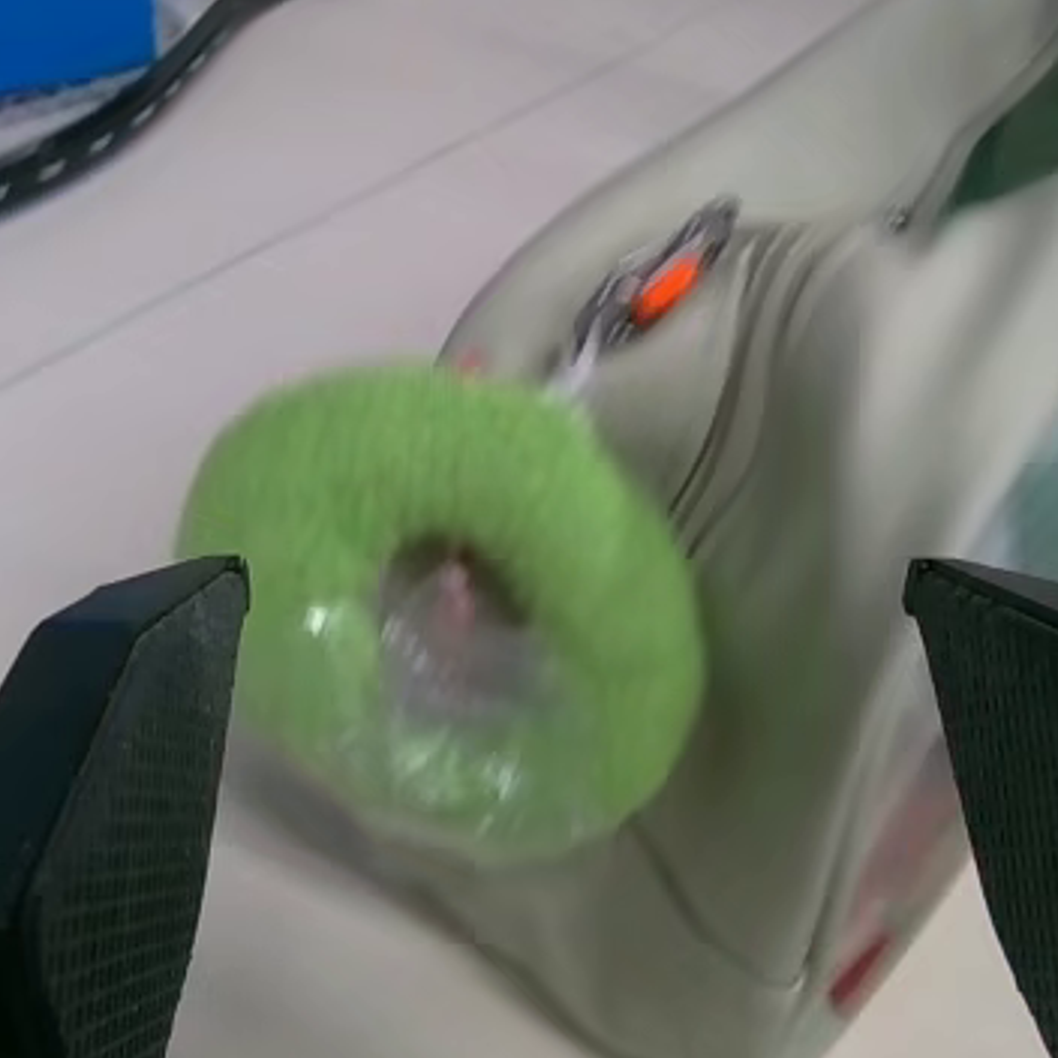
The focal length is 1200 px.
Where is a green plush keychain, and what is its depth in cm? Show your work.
Pixel: (359, 467)
Edge pixels: (369, 370), (537, 856)
Size in pixels = √((537 − 369)² + (856 − 370)²) = 514 px
Actual size ≈ 6.8 cm
Distance from the camera = focal length × actual size ÷ size in pixels = 1200 × 6.8 ÷ 514 = 15.9 cm
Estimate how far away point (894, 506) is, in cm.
13.6
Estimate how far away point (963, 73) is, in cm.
21.7
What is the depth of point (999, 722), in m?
0.09
